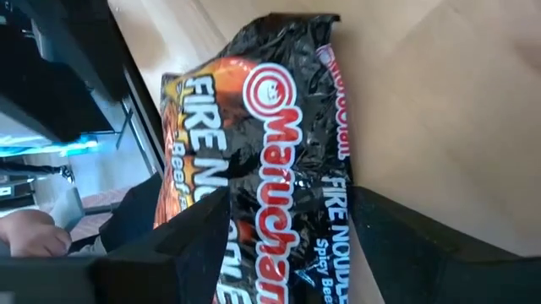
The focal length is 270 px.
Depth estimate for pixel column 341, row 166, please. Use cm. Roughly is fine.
around 10 cm

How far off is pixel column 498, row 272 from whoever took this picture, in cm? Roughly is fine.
around 4 cm

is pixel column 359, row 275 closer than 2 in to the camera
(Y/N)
N

